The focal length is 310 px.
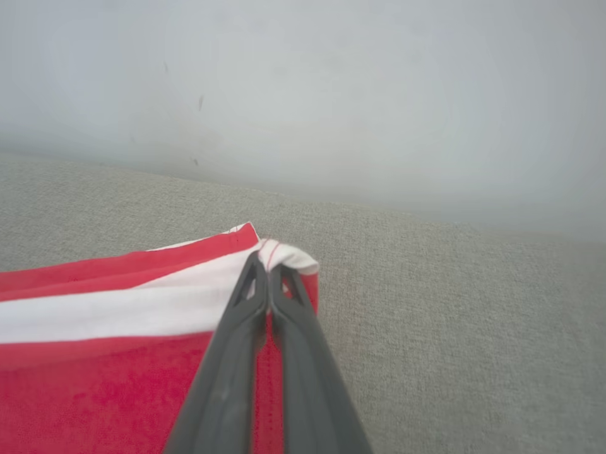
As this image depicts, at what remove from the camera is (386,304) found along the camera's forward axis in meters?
0.172

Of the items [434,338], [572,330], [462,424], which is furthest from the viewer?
[572,330]

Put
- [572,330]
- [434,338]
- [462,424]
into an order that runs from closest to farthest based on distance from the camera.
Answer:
[462,424] → [434,338] → [572,330]

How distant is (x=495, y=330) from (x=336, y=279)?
0.091 metres

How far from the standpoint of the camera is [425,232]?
0.215 metres

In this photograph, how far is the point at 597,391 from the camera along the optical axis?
0.547 feet

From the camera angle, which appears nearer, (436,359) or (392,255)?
(436,359)

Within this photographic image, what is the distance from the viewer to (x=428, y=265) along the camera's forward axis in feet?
0.645

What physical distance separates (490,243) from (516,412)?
0.109 metres

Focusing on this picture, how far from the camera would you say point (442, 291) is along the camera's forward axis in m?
0.186

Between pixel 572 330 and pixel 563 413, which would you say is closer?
pixel 563 413

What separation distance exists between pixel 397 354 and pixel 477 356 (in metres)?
0.044

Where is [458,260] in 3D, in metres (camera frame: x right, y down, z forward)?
(0.098, 0.022, 0.204)

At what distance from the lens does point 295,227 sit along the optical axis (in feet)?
0.651

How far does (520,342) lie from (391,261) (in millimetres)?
79

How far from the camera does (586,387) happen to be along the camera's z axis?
0.167m

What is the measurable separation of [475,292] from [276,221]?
5.00 inches

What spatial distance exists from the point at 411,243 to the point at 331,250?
5.5cm

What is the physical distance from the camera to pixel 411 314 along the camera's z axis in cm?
17.1

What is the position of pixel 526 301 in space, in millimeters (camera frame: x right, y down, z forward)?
(135, 45, 195)

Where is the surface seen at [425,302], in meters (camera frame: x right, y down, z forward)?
(0.068, 0.043, 0.178)

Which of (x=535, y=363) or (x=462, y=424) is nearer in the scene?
(x=462, y=424)

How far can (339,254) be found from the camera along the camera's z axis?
0.617 ft
